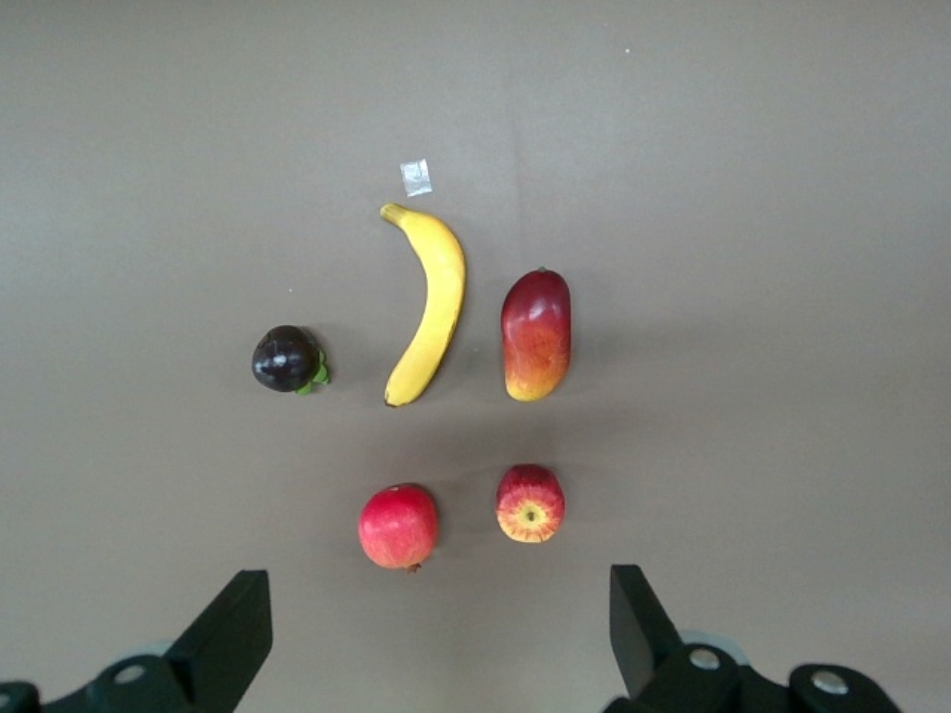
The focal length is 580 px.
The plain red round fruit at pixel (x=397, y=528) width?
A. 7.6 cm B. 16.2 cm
A
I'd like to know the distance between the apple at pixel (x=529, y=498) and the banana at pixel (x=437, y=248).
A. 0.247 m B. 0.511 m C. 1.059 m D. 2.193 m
A
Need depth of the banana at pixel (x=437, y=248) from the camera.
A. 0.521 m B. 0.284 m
A
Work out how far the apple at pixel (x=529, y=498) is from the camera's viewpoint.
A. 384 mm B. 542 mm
B
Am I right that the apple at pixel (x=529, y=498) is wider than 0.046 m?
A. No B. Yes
B
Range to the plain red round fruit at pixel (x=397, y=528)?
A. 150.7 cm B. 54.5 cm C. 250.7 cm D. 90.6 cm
B
